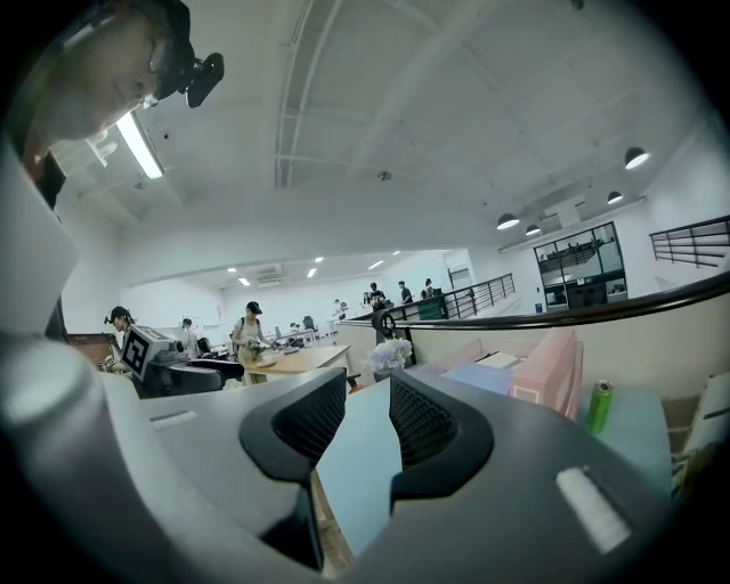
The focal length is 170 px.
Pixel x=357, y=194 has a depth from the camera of 3.058 metres.
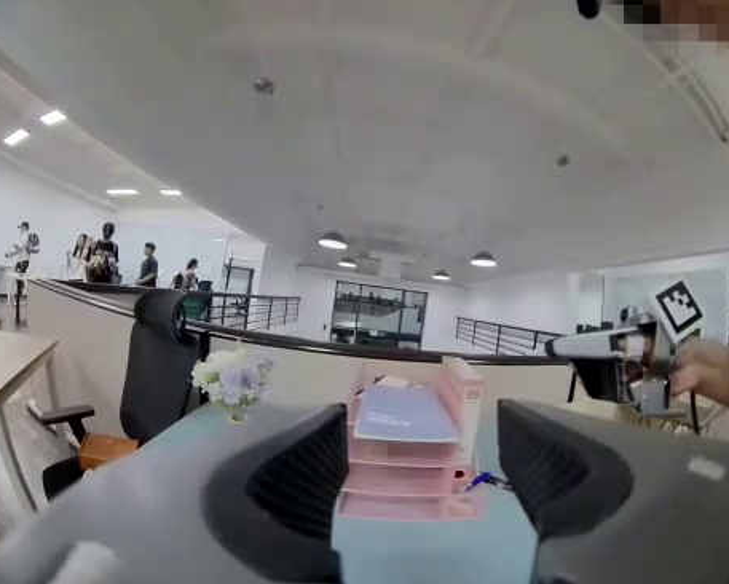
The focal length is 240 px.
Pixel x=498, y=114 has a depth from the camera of 2.092 metres.
